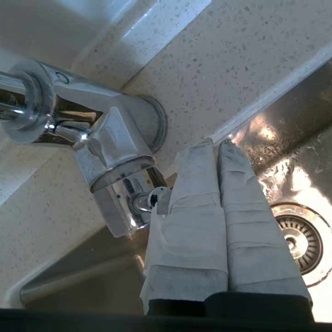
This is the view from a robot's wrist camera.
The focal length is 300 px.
How far does the faucet at (105, 152) lie from the point of view of this shot? Reply in plain English. Depth: 18.8cm.
Say how far the surface at (331, 219) is from the faucet at (105, 152). Reply in plain English. About 32.4cm.
Measure how much further back the surface at (306, 223) is relative to the surface at (224, 117). Reply in plain English. The surface at (306, 223) is 16.1cm farther back.
Depth-wise, which is further back, the surface at (231, 45) or the surface at (111, 173)? Reply in plain English. I think the surface at (231, 45).
